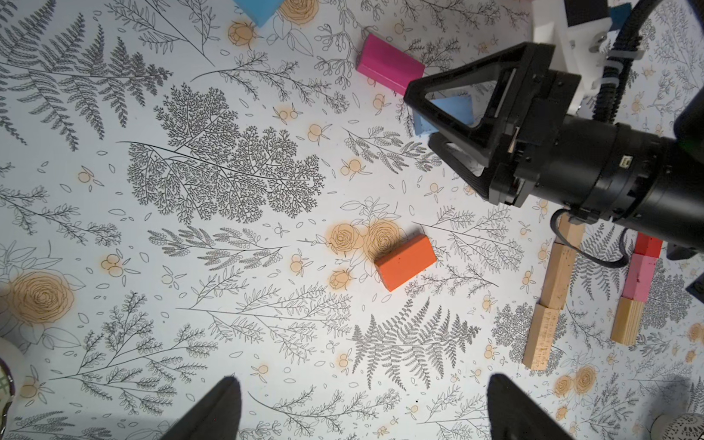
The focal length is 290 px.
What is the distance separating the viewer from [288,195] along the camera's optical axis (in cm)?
27.0

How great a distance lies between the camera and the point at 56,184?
0.741 ft

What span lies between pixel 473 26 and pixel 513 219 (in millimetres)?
202

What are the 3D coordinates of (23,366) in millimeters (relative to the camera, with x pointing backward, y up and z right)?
(-232, -107, -256)

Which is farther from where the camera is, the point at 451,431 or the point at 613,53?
the point at 451,431

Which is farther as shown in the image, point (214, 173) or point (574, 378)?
point (574, 378)

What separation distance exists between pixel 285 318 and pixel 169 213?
0.133 m

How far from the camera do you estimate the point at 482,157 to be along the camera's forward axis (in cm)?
17.6

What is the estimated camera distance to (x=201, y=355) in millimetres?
265

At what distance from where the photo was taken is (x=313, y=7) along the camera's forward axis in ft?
0.850

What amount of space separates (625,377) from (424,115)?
1.669ft

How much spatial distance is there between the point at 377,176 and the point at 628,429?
0.549 meters

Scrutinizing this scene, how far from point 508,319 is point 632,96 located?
315 millimetres

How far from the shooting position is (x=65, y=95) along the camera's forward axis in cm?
22.2

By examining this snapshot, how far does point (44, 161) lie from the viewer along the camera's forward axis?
0.730 feet

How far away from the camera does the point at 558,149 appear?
17.2 cm

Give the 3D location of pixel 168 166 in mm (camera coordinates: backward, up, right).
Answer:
(-243, 41, -151)

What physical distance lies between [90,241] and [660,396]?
77.4cm

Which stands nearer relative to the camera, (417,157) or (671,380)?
(417,157)

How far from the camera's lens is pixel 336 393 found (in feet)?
0.990

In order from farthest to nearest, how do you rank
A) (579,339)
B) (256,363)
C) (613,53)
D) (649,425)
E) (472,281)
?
1. (649,425)
2. (579,339)
3. (472,281)
4. (256,363)
5. (613,53)

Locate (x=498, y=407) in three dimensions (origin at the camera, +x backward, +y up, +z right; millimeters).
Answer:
(-86, -53, 44)

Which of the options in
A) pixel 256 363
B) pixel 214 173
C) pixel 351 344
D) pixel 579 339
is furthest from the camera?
pixel 579 339
